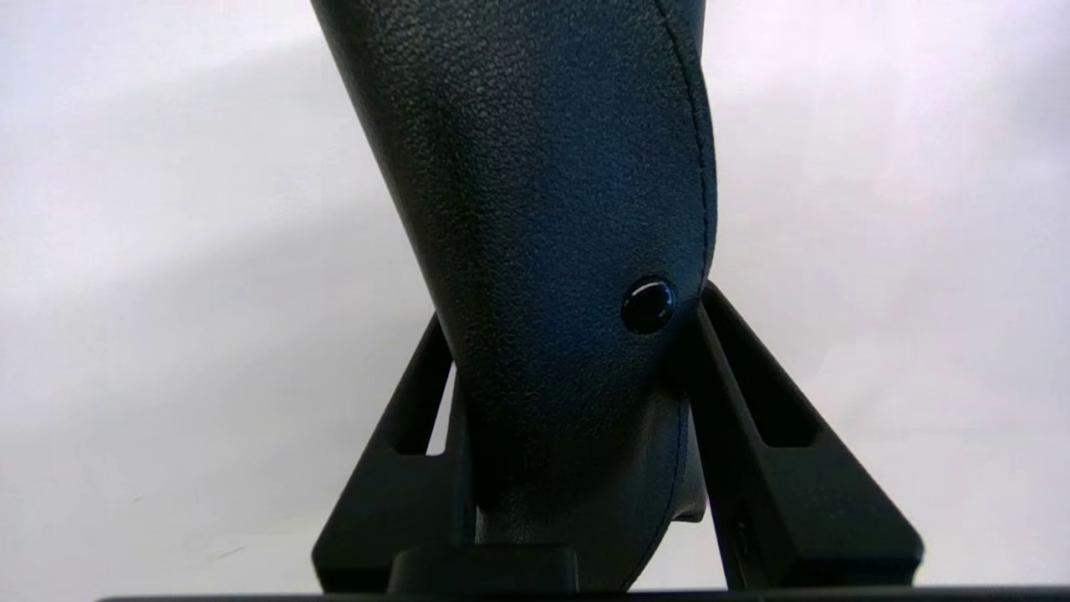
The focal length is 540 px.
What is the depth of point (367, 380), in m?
0.222
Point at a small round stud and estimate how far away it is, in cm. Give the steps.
Location: (647, 303)
Edges: (636, 334), (660, 278)
Size in the image = √((660 - 636)² + (334 - 278)²) = 61 px
Real size ≈ 1.2 cm
Depth = focal length × real size / size in the image = 540 × 1.2 / 61 = 10.6 cm
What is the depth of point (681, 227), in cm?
9.9
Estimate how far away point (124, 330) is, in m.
0.212
